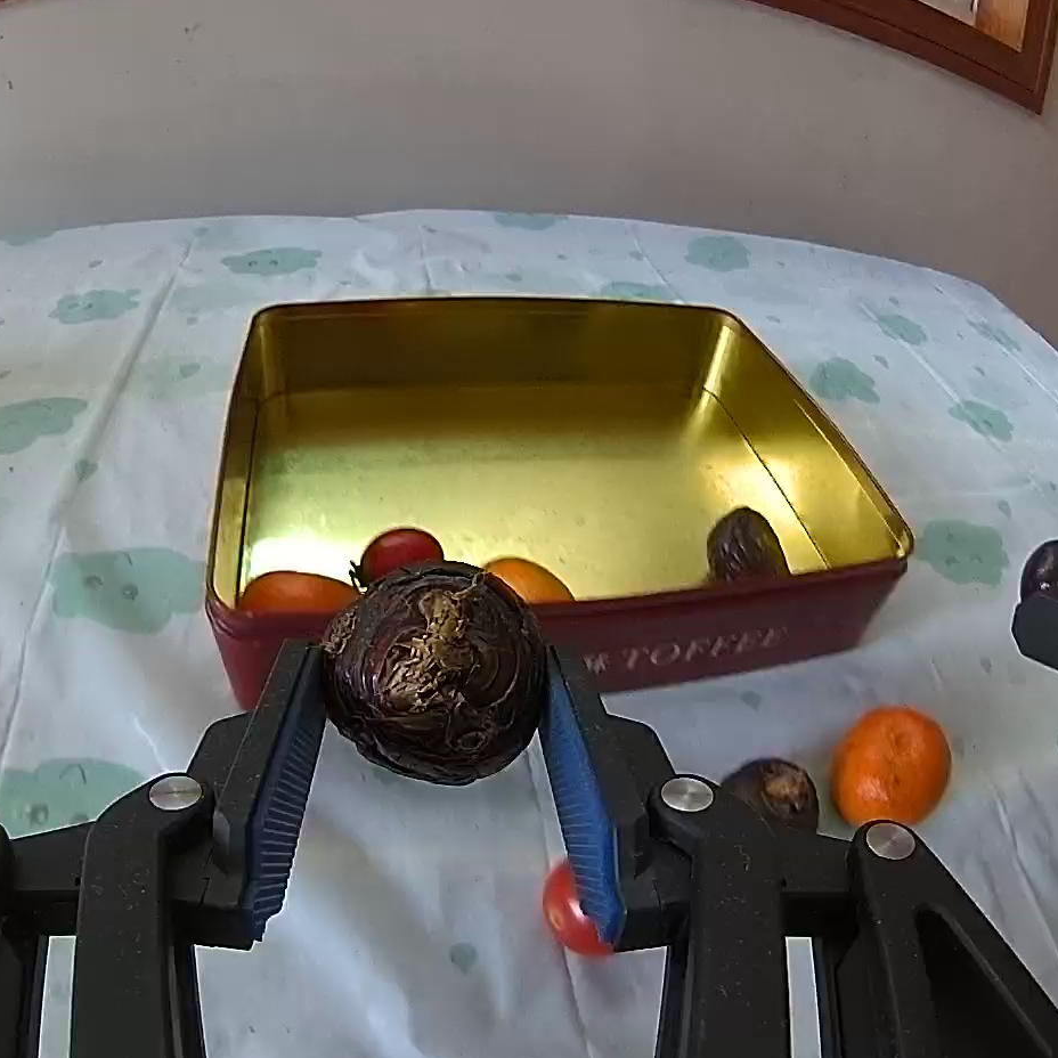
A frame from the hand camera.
[request] Based on this photo, what's the distance between the dark ridged round fruit seen at column 433, row 685 and the red tomato seen at column 560, row 906, in meters? Return JSON.
[reply] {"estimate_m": 0.092}
[request] Would you mind estimating how wide the dark ridged round fruit seen at column 433, row 685 is, in meters? Return JSON.
[reply] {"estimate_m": 0.036}
[request] Give me the range from the camera to the dark ridged round fruit seen at column 433, row 685. (Unit: meters) Return JSON.
[reply] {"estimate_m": 0.103}
[request] How far does the camera sit from the red tomato seen at column 560, row 906, in meters? Return JSON.
[reply] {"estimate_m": 0.147}
